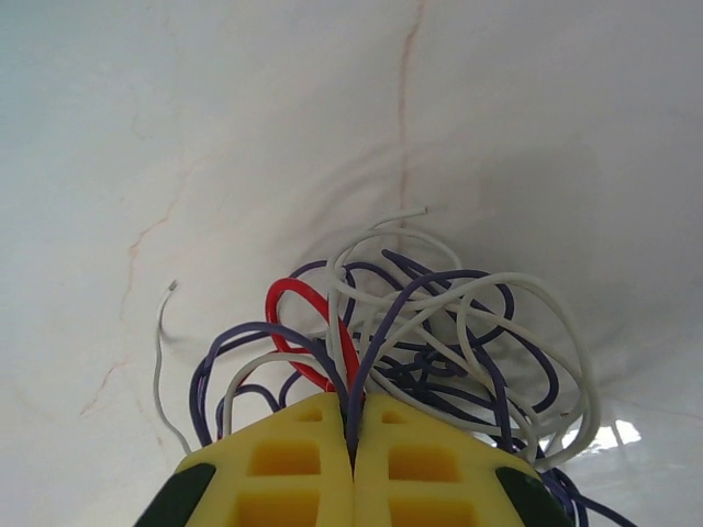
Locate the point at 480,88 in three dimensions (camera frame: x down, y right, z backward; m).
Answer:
(-0.044, 0.033, -0.108)

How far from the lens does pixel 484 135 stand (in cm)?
11.0

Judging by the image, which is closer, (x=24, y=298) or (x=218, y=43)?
(x=218, y=43)

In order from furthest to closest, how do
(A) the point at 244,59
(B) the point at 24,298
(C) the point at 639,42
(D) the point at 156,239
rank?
1. (B) the point at 24,298
2. (D) the point at 156,239
3. (A) the point at 244,59
4. (C) the point at 639,42

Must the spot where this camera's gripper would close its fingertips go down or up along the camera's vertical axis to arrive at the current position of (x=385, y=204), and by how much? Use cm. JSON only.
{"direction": "up", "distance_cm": 5.0}

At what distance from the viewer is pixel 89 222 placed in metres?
0.166

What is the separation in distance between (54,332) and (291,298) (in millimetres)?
120

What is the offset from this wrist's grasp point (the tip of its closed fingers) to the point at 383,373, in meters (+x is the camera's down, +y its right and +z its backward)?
(-0.003, 0.008, -0.027)

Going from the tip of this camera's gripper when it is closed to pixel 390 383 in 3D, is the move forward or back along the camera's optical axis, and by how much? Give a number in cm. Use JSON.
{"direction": "forward", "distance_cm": 1.8}

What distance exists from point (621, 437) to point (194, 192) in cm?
14.4

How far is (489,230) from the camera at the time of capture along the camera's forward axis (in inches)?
4.43

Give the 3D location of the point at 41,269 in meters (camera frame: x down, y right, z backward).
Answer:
(0.003, -0.131, -0.181)

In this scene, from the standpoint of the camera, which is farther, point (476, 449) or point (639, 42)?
point (639, 42)

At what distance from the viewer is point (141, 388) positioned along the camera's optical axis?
0.556ft

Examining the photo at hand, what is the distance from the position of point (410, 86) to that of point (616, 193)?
5.8 cm

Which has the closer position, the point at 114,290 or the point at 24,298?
the point at 114,290

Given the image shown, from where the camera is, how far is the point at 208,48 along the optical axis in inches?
5.32

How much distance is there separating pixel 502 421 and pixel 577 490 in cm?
3.0

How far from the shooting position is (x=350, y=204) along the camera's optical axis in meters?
0.126

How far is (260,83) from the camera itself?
130 millimetres

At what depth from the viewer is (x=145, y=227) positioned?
6.14 inches

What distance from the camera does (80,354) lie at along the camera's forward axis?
18.0cm

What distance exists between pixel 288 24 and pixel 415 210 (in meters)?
0.066

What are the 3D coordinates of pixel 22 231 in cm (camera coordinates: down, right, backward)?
(-1.4, -13.9, -18.2)

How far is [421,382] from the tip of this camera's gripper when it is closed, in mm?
33

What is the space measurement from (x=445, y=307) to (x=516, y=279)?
19 mm

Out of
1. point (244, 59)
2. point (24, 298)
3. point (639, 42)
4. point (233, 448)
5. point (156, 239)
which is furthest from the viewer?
point (24, 298)
